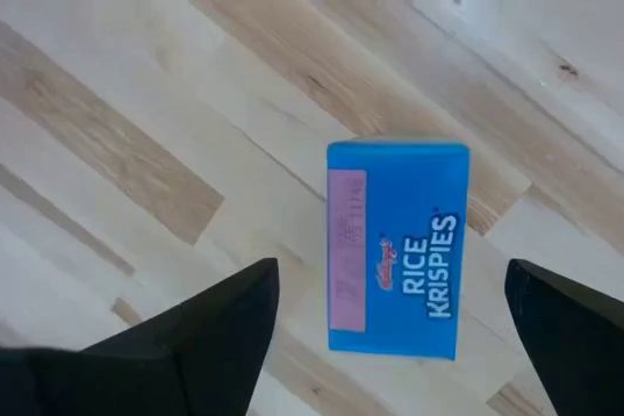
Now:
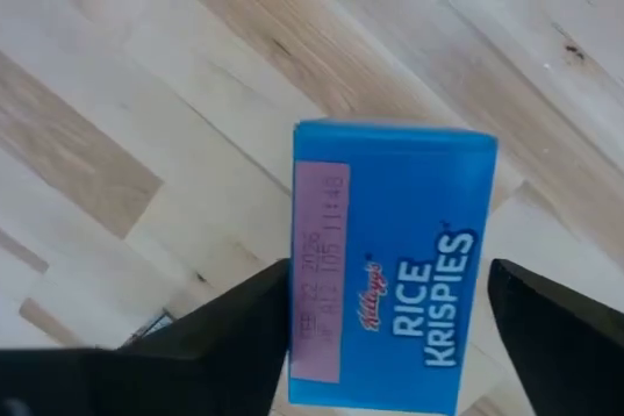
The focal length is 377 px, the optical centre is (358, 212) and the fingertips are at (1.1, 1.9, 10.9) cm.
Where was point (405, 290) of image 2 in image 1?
[410, 259]
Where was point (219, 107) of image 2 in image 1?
[268, 134]
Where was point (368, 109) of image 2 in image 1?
[390, 129]
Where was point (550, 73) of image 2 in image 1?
[547, 90]
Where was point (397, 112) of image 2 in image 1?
[415, 129]
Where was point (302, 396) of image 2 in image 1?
[339, 343]
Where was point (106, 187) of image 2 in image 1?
[180, 204]
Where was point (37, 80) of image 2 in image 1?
[130, 122]
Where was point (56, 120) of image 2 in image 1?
[143, 152]
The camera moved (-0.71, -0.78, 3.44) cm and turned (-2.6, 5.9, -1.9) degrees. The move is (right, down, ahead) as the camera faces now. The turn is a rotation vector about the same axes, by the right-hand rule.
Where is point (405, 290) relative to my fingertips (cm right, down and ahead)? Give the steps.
Match in image 1: (410, 259)
Lens distortion: small
Corrected for the turn = (410, 259) rotated by (2.6, -5.9, 1.9) degrees = (369, 242)
Parallax in y = 242 - 290 = -48 px
Pixels from centre = 242 - 212 = 30 px
Depth = (focal length · move down - pixels from centre · move ahead) / parallax = (377 · (-0.78) - 30 · 3.44) / (-48) = (-294.06 - 103.2) / (-48) = -397.26 / (-48) = 8.3 cm
Right of the camera = (x - centre x) · depth / focal length = (405 - 358) · 8.3 / 377 = 1.0 cm
Down from the camera = (y - centre y) · depth / focal length = (290 - 212) · 8.3 / 377 = 1.7 cm
From the fingertips = (right, down, depth) - fingertips = (1.0, 1.7, 8.3) - (1.1, 1.9, 10.9) = (-0.1, -0.2, -2.6) cm
Between the fingers? maybe
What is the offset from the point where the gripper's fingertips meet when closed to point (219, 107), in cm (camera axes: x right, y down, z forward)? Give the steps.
Match in image 1: (268, 134)
Lens distortion: small
Corrected for the turn = (268, 134) rotated by (2.6, -5.9, 1.9) degrees = (228, 110)
Parallax in x = 228 - 219 = 9 px, too small to triangulate
Depth ≈ 19.5 cm
Right of the camera = (x - centre x) · depth / focal length = (219 - 358) · 19.5 / 377 = -7.2 cm
Down from the camera = (y - centre y) · depth / focal length = (107 - 212) · 19.5 / 377 = -5.4 cm
From the fingertips = (right, down, depth) - fingertips = (-7.2, -5.4, 19.5) - (1.1, 1.9, 10.9) = (-8.3, -7.3, 8.6) cm
Between the fingers? no
